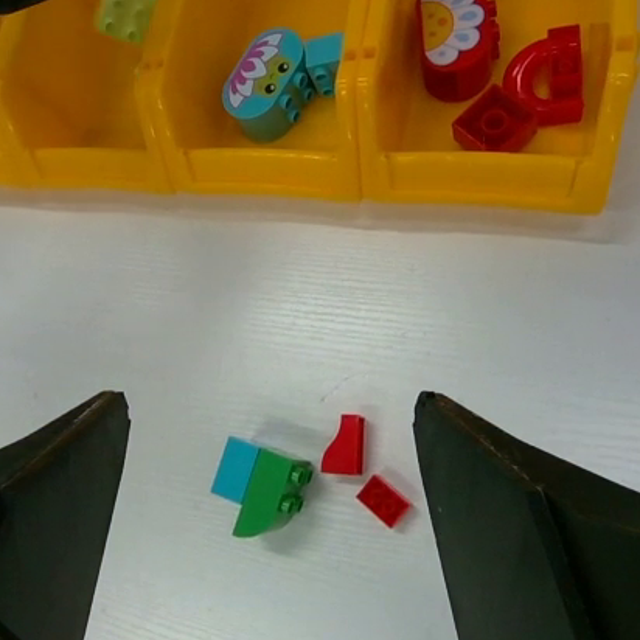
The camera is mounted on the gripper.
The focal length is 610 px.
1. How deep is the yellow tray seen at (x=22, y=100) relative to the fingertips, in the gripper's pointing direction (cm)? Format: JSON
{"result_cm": 28.7}
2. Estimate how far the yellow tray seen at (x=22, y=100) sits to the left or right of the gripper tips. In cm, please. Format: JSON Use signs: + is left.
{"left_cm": 16.3}
